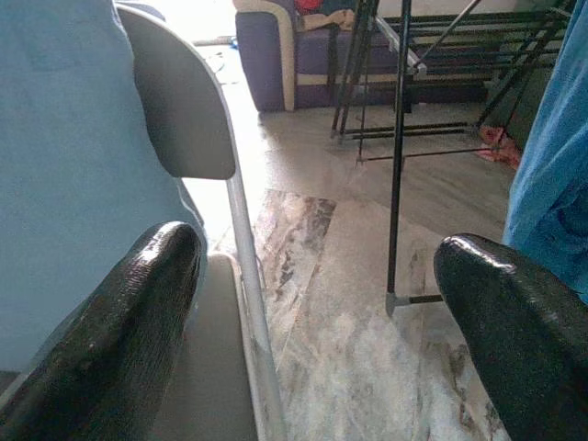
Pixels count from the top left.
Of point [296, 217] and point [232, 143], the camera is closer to point [232, 143].
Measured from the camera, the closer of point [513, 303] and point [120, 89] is point [513, 303].
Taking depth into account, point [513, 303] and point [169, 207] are 0.340 m apart.
